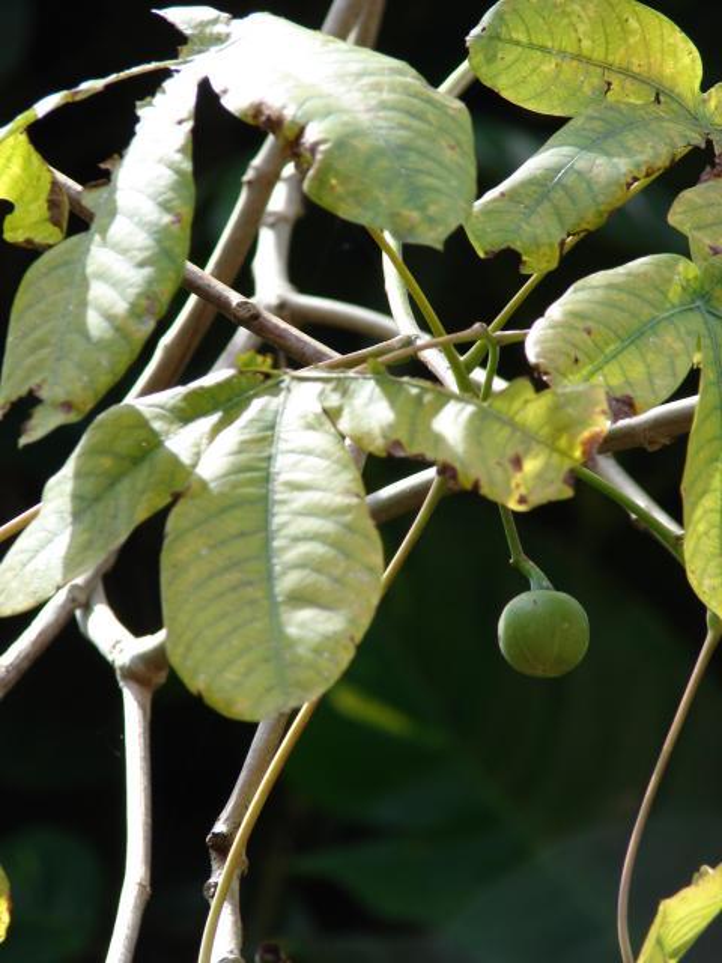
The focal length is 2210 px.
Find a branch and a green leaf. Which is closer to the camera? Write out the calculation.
Branch: at (220, 304), depth ≈ 68.1 cm
Green leaf: at (269, 562), depth ≈ 55.2 cm
Comparison: 55.2 < 68.1
Answer: green leaf
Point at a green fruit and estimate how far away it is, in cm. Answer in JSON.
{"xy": [543, 632], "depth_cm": 70.1}
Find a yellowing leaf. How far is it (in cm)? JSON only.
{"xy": [474, 432], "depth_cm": 56.5}
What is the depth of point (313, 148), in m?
0.559
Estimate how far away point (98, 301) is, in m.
0.569
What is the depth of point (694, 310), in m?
0.616
